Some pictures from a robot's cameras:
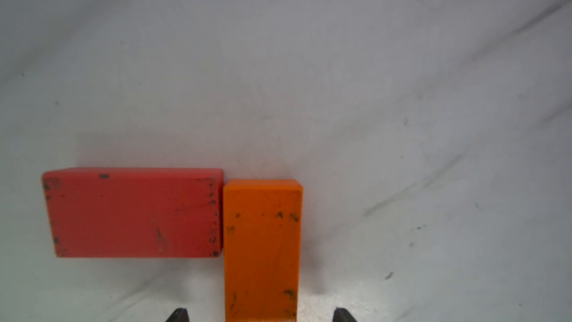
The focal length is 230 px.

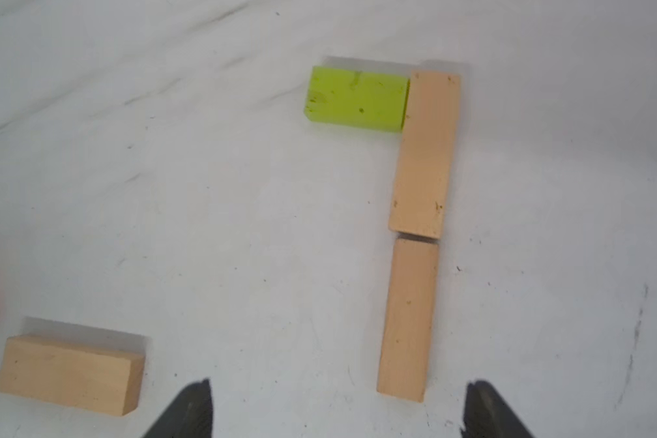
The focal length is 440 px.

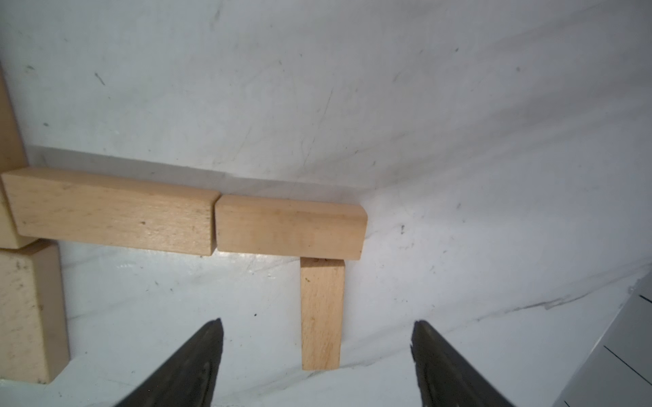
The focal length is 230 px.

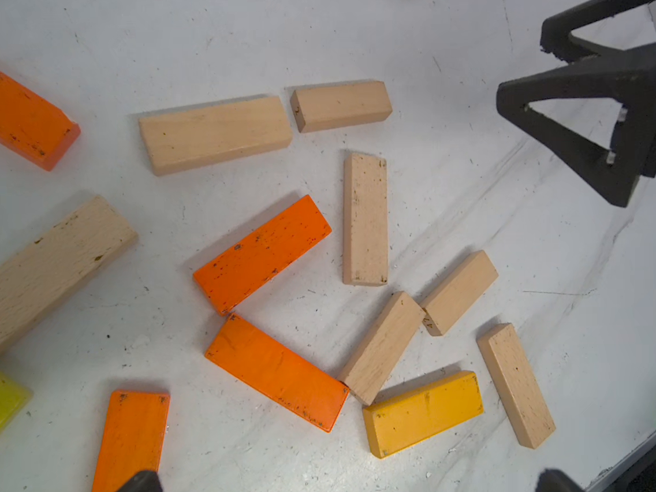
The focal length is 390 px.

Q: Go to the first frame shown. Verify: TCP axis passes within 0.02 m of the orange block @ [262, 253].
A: No
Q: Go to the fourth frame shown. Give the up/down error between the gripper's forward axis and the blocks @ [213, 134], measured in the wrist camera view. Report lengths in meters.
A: up 0.047
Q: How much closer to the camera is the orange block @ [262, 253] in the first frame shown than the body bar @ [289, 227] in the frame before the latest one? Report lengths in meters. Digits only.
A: 0.033
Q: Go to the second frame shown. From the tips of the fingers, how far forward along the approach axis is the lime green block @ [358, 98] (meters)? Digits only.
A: 0.182
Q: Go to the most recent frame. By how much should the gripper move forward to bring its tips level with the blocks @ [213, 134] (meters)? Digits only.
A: 0.188
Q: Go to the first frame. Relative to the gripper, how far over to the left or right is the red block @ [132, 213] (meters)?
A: left 0.042
